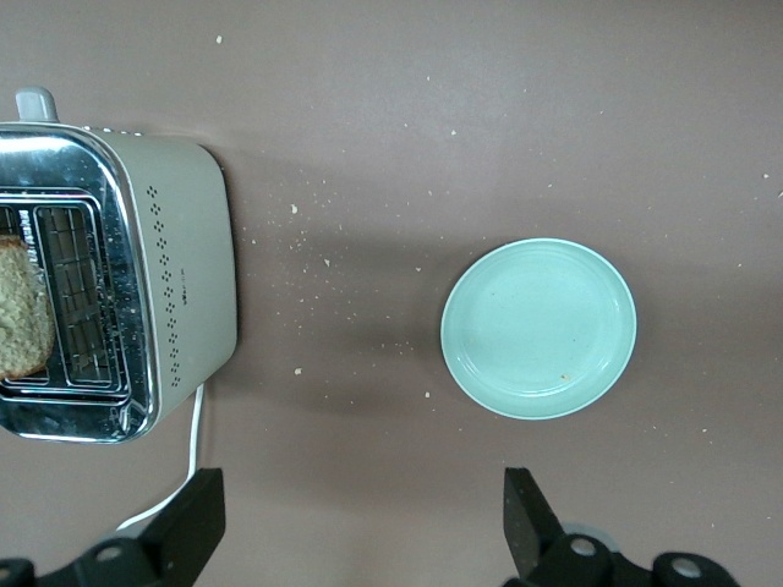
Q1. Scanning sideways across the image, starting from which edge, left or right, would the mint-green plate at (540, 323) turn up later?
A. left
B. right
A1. A

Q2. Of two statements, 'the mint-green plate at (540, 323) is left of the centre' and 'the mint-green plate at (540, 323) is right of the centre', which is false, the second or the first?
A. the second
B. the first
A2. B

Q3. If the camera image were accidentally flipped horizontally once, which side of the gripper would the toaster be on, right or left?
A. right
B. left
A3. A

